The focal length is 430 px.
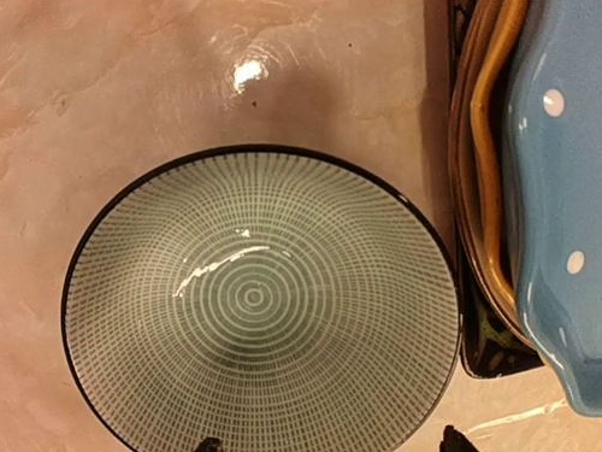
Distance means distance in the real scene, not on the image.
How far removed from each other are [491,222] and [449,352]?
1.53 inches

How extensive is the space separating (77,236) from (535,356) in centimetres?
19.8

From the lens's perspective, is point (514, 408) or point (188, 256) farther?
point (514, 408)

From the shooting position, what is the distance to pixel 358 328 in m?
0.143

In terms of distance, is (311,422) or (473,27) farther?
(311,422)

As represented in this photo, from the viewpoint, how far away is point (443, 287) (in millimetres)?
108

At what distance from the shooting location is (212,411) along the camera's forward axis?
0.447 ft

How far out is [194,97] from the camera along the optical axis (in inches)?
5.65

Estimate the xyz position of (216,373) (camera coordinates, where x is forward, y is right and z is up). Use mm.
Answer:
(145, -31, -52)

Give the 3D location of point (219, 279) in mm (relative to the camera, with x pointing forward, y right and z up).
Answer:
(155, -30, -19)

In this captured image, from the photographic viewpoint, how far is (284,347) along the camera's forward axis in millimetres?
150

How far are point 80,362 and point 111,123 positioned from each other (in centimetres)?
8.5

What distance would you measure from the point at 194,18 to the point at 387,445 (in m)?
0.157

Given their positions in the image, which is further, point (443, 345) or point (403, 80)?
point (403, 80)

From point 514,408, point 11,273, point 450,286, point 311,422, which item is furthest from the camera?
point 514,408

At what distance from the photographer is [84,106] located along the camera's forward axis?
0.461 ft

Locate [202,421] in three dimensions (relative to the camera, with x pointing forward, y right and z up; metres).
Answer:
(0.132, -0.034, -0.066)

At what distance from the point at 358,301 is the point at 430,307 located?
1.35 inches

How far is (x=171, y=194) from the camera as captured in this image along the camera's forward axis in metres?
0.100

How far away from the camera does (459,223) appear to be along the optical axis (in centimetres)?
13.1

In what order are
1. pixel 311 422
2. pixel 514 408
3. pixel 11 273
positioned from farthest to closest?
pixel 514 408 → pixel 11 273 → pixel 311 422

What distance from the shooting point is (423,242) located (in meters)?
0.106

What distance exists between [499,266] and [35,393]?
0.213 metres
